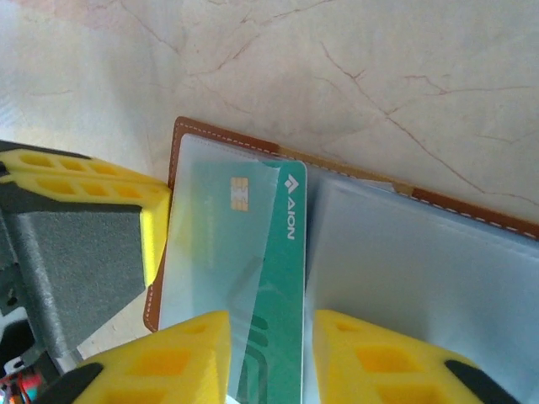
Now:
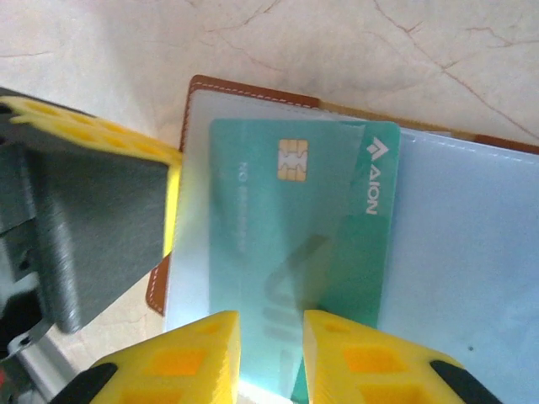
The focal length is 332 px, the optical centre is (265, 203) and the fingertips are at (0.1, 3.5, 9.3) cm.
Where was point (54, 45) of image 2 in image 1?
[74, 85]
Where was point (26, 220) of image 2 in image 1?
[11, 264]
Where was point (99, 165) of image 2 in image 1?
[71, 216]
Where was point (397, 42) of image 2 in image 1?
[345, 88]
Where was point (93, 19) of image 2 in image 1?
[101, 62]
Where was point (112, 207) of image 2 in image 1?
[86, 250]
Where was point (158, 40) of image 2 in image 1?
[151, 83]
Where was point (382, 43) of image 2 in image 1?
[332, 89]
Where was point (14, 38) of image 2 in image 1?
[46, 78]
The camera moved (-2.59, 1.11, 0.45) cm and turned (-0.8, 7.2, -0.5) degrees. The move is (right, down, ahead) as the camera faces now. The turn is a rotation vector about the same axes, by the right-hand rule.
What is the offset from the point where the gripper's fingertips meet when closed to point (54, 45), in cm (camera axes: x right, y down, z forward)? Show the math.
Match in image 1: (74, 85)
Lens distortion: small
Without the rotation = (74, 85) rotated by (0.8, -7.2, 0.5) degrees = (14, 67)
Shift in x = 14 - 54 = -40 px
Pixels from centre = 14 - 265 = -251 px
Depth = (focal length · move right - pixels from centre · move ahead) / shift = (332 · (-2.59) - (-251) · 0.45) / (-40) = (-859.88 - (-112.95)) / (-40) = -746.93 / (-40) = 18.7 cm
Right of the camera ≈ -12.1 cm
Down from the camera ≈ -9.0 cm
From the fingertips = (right, down, depth) - fingertips = (-12.1, -9.0, 18.7) - (0.1, 3.5, 9.3) = (-12.2, -12.5, 9.4) cm
Would the fingertips close on that exact spot? no
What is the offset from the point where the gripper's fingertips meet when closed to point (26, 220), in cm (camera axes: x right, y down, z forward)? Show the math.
Match in image 1: (11, 264)
Lens distortion: small
Without the rotation = (11, 264) rotated by (0.8, -7.2, 0.5) degrees = (-62, 263)
Shift in x = -62 - 26 = -88 px
Pixels from centre = -62 - 265 = -327 px
Depth = (focal length · move right - pixels from centre · move ahead) / shift = (332 · (-2.59) - (-327) · 0.45) / (-88) = (-859.88 - (-147.15)) / (-88) = -712.73 / (-88) = 8.1 cm
Right of the camera = (x - centre x) · depth / focal length = (26 - 265) · 8.1 / 332 = -5.8 cm
Down from the camera = (y - centre y) · depth / focal length = (220 - 203) · 8.1 / 332 = 0.4 cm
From the fingertips = (right, down, depth) - fingertips = (-5.8, 0.4, 8.1) - (0.1, 3.5, 9.3) = (-5.9, -3.1, -1.2) cm
Would the fingertips close on that exact spot? no
